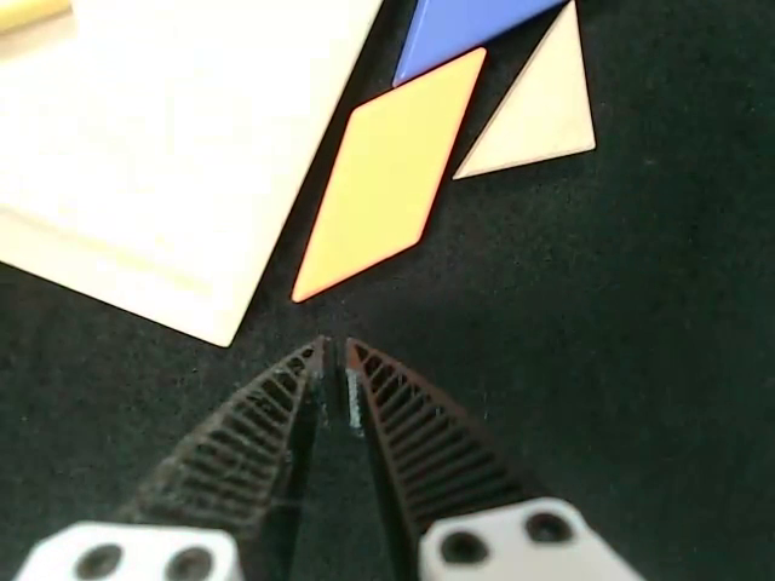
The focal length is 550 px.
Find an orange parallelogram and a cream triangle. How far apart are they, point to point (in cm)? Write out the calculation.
Orange parallelogram: pixel (388, 171), depth: about 13.8 cm
Cream triangle: pixel (539, 114), depth: about 13.9 cm
Difference across the image: about 4.1 cm
Depth difference = 13.9 - 13.8 = 0.1 cm
Distance = sqrt(difference across the image^2 + depth difference^2) = sqrt(4.1^2 + 0.1^2) = 4.1 cm
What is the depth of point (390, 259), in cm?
14.6
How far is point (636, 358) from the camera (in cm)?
16.0
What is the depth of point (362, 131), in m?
0.136
